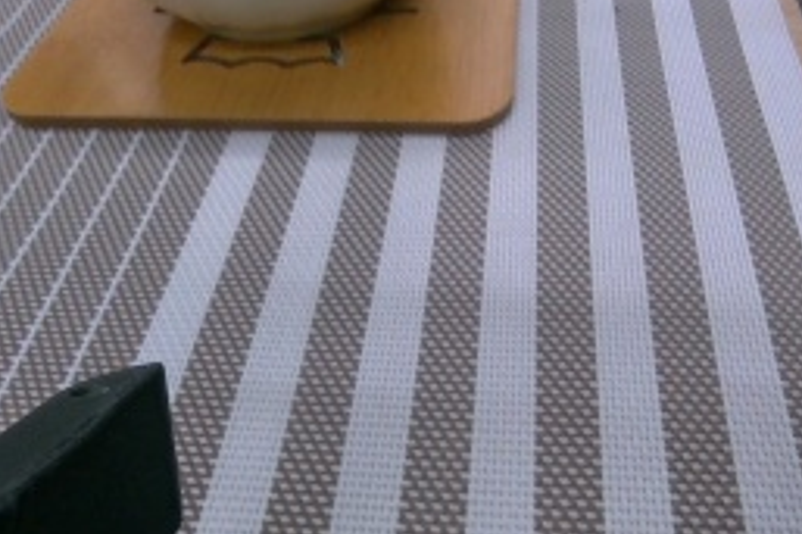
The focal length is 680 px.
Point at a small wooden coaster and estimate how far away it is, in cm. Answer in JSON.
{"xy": [413, 70], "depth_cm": 18.3}
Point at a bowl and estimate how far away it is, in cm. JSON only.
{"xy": [251, 4], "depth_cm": 17.6}
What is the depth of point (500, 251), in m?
0.148
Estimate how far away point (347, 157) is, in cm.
16.8
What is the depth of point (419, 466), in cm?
12.0
